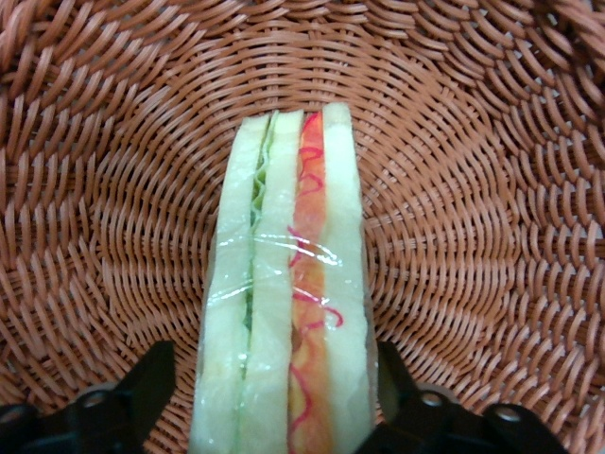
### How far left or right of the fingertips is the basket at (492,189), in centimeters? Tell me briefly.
Best guess: 10.1cm right.

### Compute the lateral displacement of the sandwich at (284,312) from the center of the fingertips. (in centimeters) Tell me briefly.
Something like 0.6cm right.

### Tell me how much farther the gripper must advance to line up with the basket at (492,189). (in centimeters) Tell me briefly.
2.1cm.

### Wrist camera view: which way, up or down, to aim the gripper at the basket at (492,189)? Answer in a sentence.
The gripper should go up.

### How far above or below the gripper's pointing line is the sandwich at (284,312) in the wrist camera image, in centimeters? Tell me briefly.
Estimate: 3.8cm up.

